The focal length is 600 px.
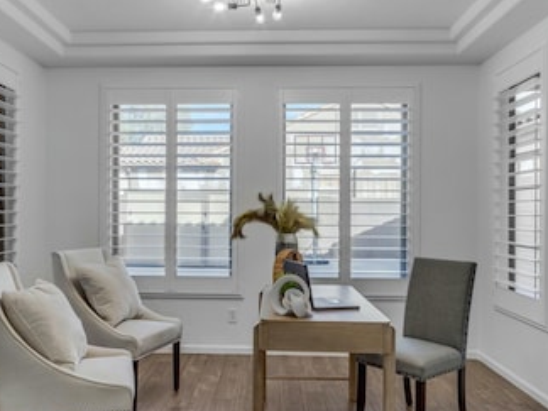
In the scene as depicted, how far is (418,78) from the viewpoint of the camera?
17.0 feet

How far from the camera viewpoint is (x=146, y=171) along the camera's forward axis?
518 centimetres

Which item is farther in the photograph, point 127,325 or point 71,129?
point 71,129

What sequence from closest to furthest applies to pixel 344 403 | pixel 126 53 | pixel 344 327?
pixel 344 327 → pixel 344 403 → pixel 126 53

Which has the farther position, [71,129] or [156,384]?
[71,129]

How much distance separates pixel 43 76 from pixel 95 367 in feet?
10.5

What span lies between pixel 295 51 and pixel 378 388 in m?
2.63

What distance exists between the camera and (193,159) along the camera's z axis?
17.0 feet

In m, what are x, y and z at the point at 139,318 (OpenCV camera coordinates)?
(-0.96, 0.80, 4.23)

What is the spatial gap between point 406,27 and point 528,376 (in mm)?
2733

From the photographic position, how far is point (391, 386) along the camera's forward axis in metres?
2.74

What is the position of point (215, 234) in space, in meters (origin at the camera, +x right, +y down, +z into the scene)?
(-0.51, 0.25, 5.18)

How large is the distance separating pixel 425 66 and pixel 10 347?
13.2ft

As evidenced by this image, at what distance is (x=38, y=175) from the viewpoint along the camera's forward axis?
5032 mm

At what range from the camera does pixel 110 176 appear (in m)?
5.19

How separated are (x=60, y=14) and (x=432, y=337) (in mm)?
3438

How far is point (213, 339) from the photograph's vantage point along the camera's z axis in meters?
5.21

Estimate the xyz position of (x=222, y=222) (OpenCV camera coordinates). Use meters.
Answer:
(-0.45, 0.15, 5.18)

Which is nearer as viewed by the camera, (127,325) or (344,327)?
(344,327)

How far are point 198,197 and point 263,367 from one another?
257 centimetres

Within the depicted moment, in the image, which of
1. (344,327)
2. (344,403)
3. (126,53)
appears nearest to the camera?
(344,327)

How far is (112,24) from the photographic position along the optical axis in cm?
461

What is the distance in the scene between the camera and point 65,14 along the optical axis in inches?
172
